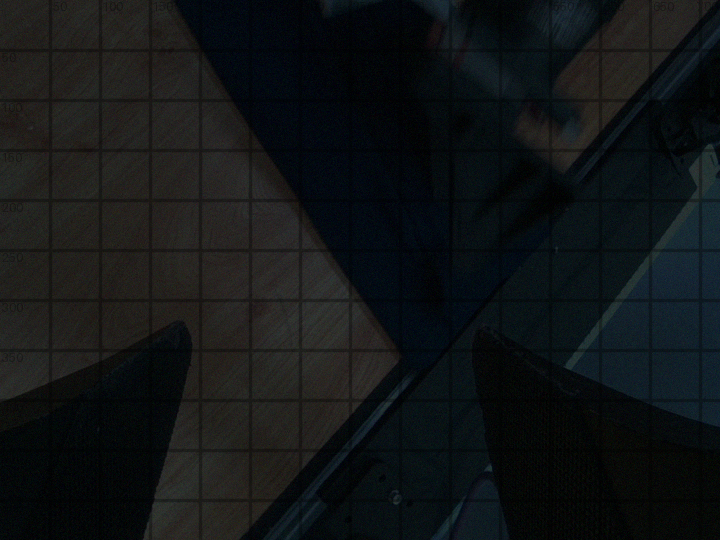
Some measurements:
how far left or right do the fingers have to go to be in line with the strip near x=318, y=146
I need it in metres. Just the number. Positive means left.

0.010

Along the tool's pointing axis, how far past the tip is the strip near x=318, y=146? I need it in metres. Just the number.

0.196

